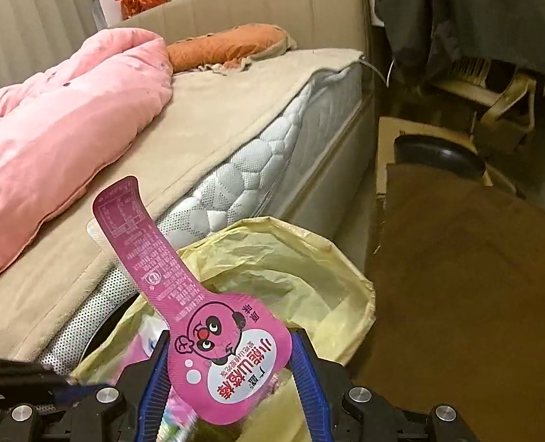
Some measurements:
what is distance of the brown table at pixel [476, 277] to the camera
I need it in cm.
I'd say 19.0 cm.
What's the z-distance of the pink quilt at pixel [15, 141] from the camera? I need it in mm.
263 mm.
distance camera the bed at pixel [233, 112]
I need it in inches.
Close to 19.0 in.
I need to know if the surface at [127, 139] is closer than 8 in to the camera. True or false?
false
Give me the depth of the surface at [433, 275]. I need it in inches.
Its depth is about 7.7 in.
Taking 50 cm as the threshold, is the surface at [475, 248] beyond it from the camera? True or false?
false
